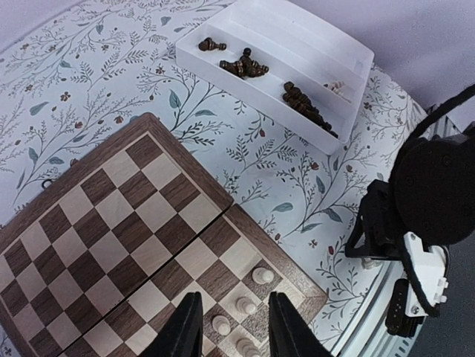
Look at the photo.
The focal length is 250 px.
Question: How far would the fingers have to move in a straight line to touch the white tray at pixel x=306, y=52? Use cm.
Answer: About 40.6 centimetres

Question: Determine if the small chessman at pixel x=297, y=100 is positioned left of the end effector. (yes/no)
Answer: No

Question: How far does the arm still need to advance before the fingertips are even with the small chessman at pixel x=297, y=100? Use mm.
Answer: About 285 millimetres

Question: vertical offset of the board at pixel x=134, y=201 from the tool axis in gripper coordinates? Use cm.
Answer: Down 3.6 centimetres

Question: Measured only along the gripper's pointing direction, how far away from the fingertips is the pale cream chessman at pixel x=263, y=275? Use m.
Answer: About 0.095 metres

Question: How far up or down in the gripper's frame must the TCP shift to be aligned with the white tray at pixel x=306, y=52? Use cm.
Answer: Up 10.9 centimetres

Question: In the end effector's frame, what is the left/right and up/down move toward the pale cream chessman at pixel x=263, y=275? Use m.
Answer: Right 0.025 metres and down 0.089 metres

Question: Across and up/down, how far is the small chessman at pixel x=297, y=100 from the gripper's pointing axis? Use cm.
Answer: Right 8.6 centimetres and up 3.7 centimetres

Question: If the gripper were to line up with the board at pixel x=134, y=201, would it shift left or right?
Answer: Left

